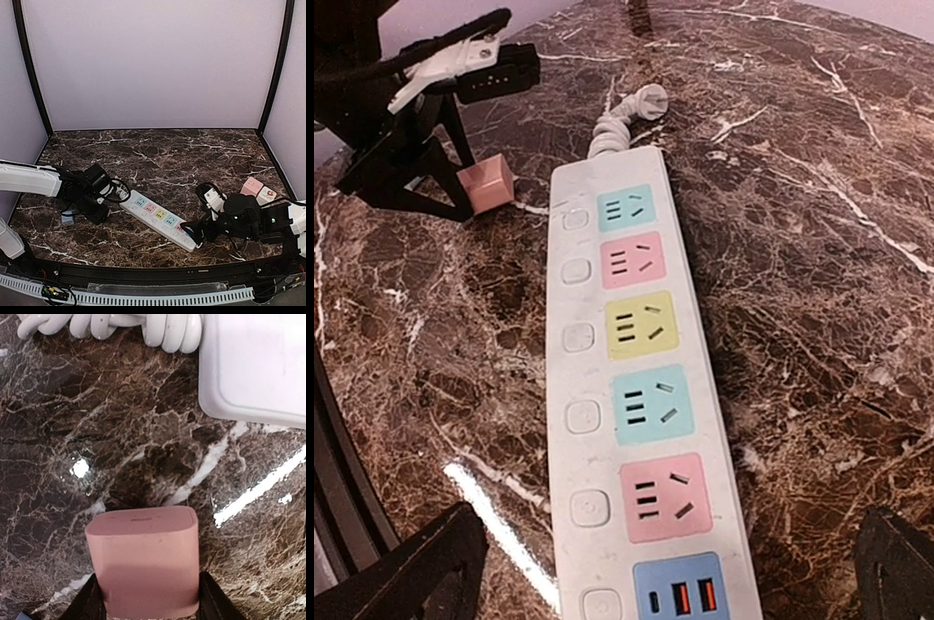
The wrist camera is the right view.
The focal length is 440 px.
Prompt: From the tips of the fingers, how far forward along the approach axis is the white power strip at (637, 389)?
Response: About 9.9 cm.

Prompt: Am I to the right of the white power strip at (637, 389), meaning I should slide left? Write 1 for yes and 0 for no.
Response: 1

